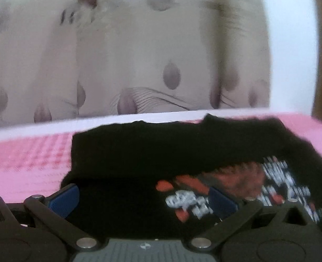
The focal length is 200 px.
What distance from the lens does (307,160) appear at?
0.288m

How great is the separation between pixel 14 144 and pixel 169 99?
0.434 metres

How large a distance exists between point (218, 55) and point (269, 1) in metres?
0.351

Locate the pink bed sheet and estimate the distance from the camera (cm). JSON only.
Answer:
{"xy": [3, 169], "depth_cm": 26.1}

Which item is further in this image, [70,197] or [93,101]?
[93,101]

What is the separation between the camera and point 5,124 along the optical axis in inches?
17.59

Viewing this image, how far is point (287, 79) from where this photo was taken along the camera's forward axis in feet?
2.198

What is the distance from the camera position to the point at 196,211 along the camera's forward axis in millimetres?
201

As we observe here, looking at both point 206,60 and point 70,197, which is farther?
point 206,60

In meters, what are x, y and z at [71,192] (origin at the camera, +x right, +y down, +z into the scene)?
(-0.059, 0.041, 0.116)

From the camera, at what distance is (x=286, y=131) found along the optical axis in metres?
0.379

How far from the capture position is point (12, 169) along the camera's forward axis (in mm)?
264

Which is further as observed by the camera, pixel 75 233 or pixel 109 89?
pixel 109 89

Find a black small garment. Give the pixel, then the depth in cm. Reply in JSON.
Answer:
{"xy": [136, 153], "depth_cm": 30.8}

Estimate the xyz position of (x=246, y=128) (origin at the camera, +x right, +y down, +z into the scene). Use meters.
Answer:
(0.196, -0.008, 0.414)

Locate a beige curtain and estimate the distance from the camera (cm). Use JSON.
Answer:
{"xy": [121, 56], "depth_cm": 48.3}

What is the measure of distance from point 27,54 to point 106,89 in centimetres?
25.0

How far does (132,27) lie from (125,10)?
5.2 centimetres

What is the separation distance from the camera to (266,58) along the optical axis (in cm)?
59.2

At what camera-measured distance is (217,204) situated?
121mm
